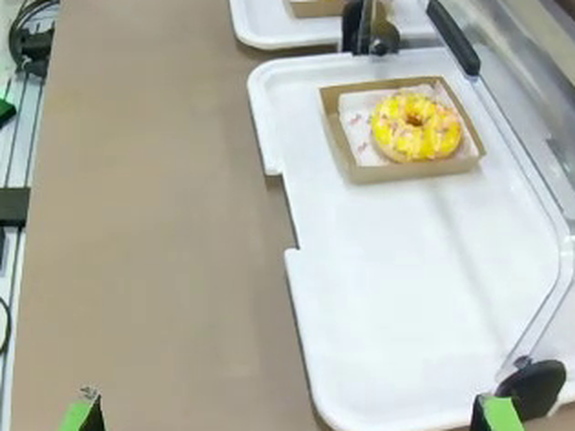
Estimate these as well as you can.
**distance camera the yellow donut at (417, 125)
[centimetres]**
around 67.3 cm

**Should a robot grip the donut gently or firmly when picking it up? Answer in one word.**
Gently

**Identify the one closer to the camera: the spot at pixel (44, 247) or the spot at pixel (238, 70).**
the spot at pixel (44, 247)

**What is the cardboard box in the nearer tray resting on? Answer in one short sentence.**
The box is resting on the white tray.

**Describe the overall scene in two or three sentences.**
A brown work surface holds white trays, and the nearer one has a clear lid with black fittings standing open at its side. An open cardboard box with a yellow-iced donut sits in that tray, and part of another box shows in the tray at the top. Green-tipped gripper fingers show at the bottom edge, and metal rails and cables run along the left.

